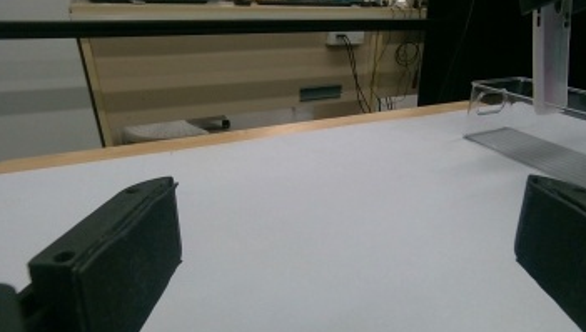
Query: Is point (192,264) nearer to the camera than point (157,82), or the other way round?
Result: I'd say point (192,264).
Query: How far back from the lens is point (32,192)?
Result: Around 13.3 inches.
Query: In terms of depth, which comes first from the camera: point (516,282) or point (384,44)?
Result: Point (516,282) is closer to the camera.
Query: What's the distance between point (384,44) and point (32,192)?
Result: 62.6 inches or so.
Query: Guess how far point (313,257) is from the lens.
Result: Its depth is about 10.0 inches.
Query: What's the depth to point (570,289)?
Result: The camera is 3.0 inches from point (570,289).
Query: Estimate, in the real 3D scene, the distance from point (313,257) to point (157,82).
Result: approx 51.0 inches
